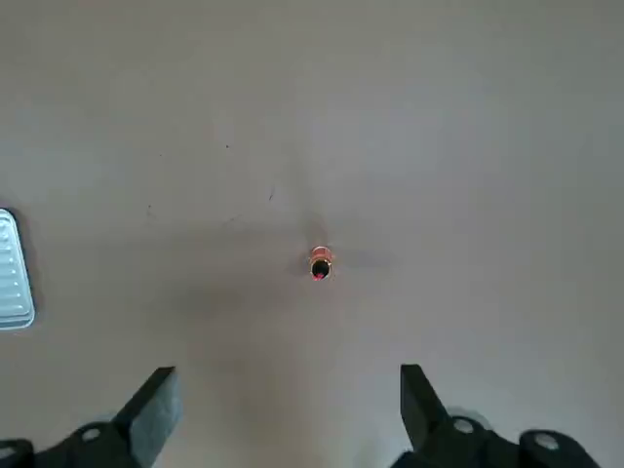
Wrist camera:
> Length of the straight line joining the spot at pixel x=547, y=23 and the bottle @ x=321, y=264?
about 47 cm
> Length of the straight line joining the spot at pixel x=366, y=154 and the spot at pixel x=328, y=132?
about 7 cm
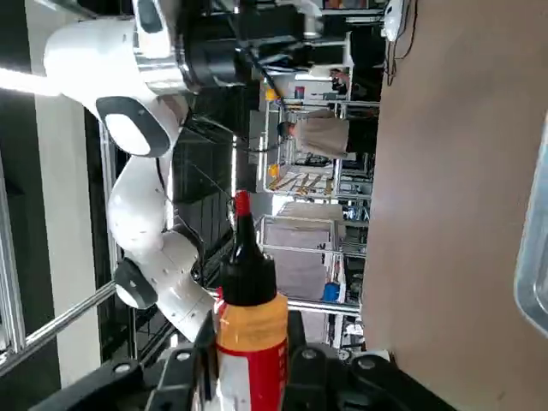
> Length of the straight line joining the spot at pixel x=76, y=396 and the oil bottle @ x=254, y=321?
about 6 cm
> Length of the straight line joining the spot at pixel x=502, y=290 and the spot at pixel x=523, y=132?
about 16 cm
